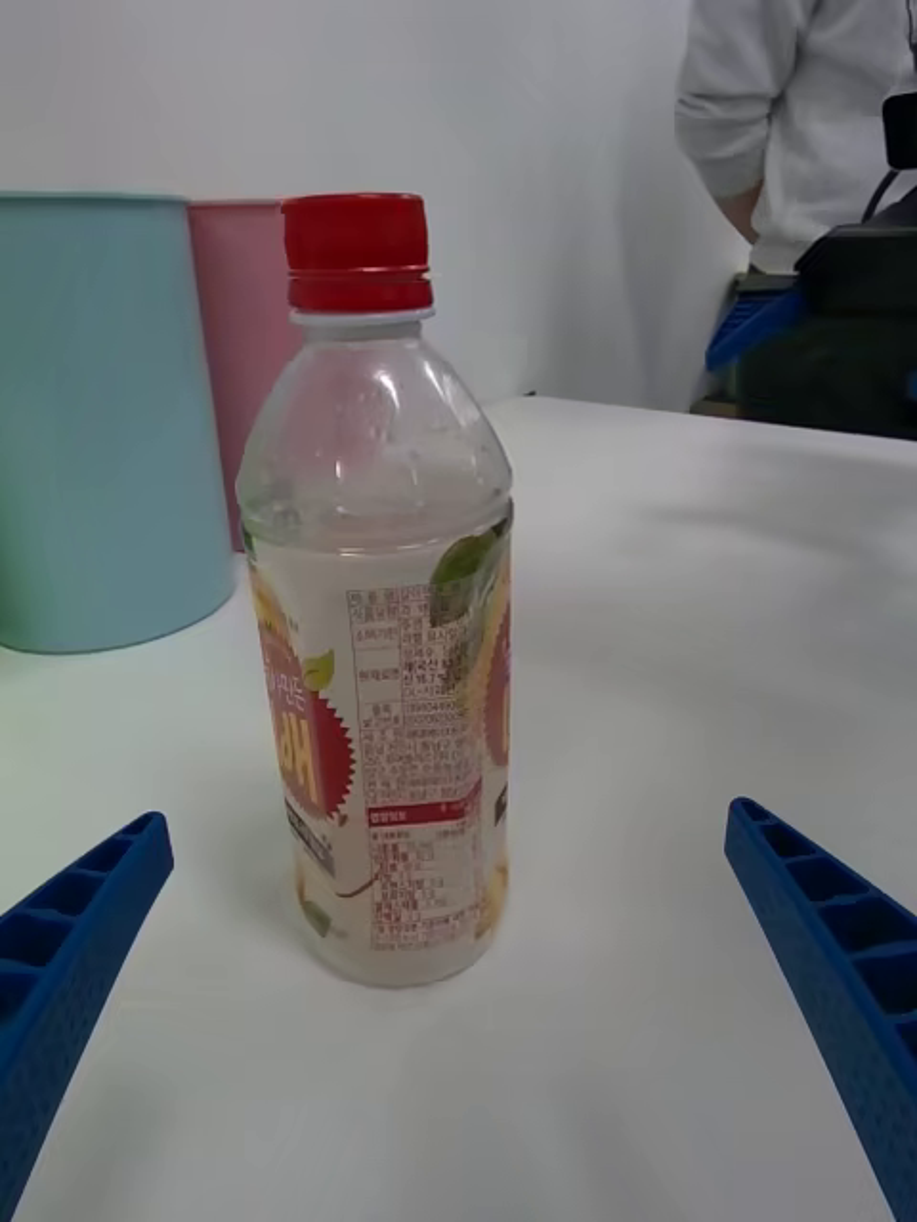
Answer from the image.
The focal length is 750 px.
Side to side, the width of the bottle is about 6.4 cm.
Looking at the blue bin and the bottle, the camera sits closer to the bottle.
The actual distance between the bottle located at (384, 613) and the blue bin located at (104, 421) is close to 26.8 cm.
